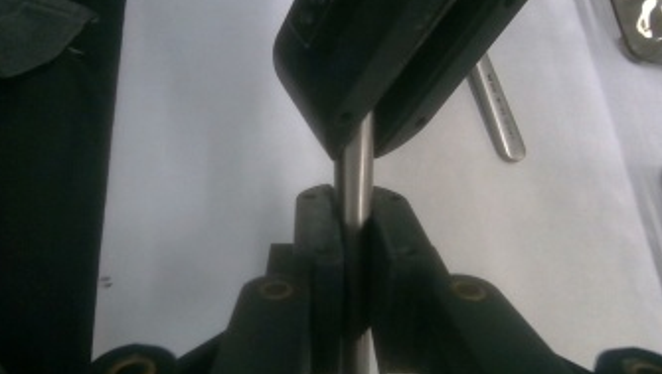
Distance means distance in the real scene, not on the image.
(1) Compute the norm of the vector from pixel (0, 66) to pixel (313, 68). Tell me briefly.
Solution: Close to 16.5 cm.
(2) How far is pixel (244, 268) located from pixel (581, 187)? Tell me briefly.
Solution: The distance is about 15.1 cm.
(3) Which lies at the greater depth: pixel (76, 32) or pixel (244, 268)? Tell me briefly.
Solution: Farther: pixel (76, 32)
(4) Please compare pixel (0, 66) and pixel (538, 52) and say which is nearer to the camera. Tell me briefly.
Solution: That would be pixel (0, 66).
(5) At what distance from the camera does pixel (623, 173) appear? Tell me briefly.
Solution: 20.4 cm.
